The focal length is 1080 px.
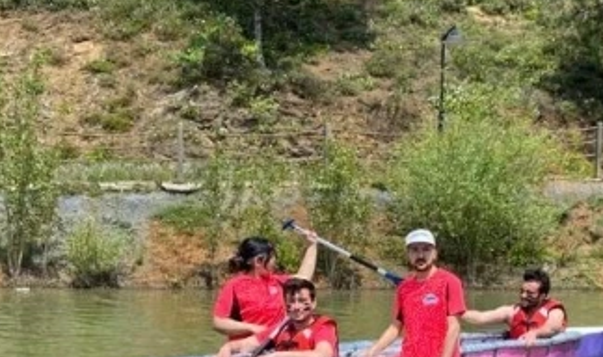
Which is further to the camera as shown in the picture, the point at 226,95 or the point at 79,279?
the point at 226,95

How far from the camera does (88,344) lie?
12.2 metres

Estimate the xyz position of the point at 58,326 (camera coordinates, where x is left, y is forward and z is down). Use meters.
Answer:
(3.12, 13.78, 1.90)

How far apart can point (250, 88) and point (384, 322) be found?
49.9 ft

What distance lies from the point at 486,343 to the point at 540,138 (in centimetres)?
1112

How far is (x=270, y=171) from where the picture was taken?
20.6m

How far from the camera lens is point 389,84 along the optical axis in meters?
30.7

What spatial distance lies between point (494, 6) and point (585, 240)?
16.3m

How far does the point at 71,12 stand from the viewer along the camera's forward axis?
32.1 metres

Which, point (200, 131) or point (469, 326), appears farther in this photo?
point (200, 131)

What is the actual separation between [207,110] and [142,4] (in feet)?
18.2

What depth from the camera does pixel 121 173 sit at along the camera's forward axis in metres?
21.8

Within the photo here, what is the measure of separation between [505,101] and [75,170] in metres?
9.61

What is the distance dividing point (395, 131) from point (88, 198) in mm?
10744

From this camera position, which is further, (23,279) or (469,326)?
(23,279)

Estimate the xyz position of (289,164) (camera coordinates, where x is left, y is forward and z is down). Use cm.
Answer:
(24, 2154, -28)

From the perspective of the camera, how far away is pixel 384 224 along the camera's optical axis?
2105cm

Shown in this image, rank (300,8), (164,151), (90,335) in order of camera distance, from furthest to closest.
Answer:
1. (300,8)
2. (164,151)
3. (90,335)

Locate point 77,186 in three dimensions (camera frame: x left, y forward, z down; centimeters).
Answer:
(431, 2071, 16)

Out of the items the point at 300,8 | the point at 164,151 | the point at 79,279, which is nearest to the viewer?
the point at 79,279

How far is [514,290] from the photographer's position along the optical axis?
19654mm

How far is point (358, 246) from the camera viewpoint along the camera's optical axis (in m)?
20.5

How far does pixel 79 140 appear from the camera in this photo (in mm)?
26806
